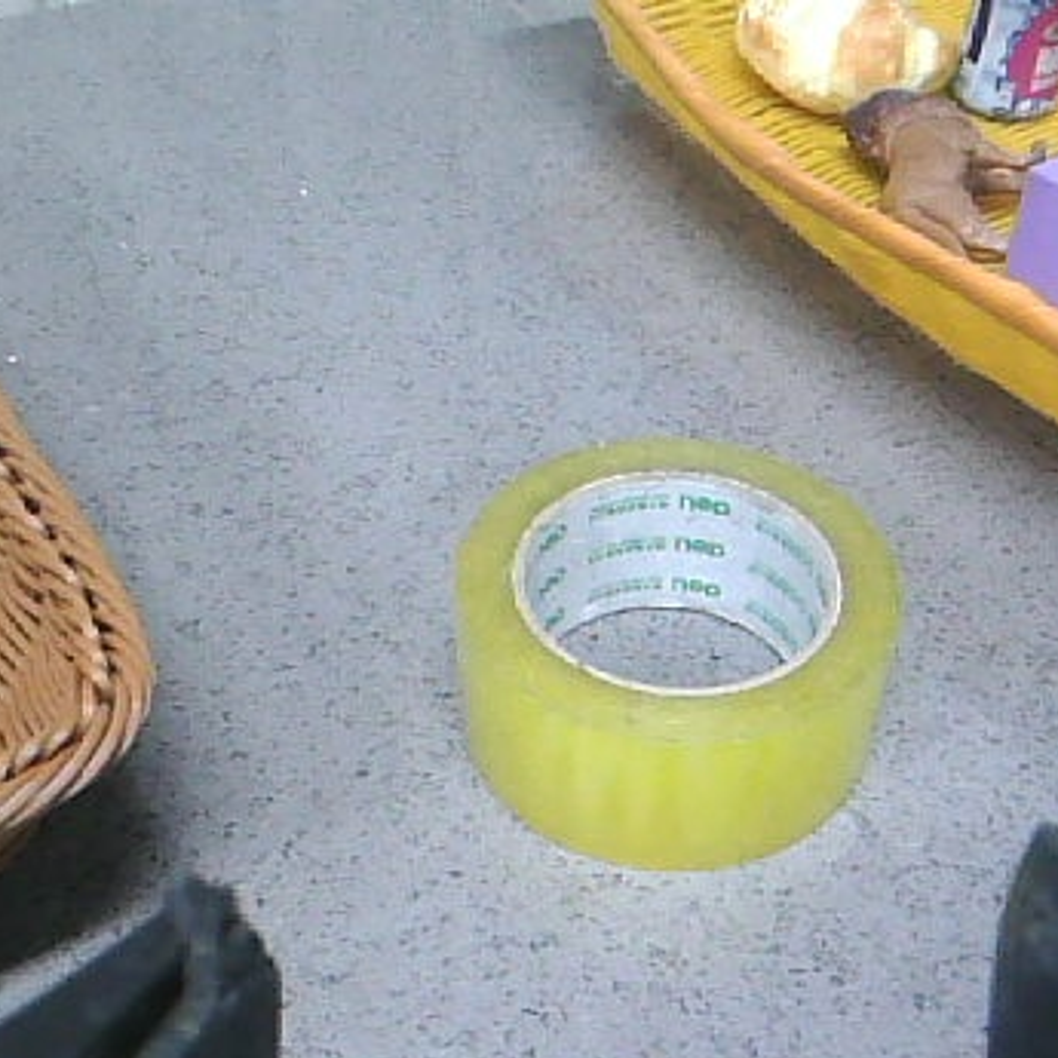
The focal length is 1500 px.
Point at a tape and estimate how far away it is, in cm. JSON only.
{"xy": [642, 774], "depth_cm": 34.4}
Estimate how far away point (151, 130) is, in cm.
60.7
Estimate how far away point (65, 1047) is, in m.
0.085
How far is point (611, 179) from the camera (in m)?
0.598
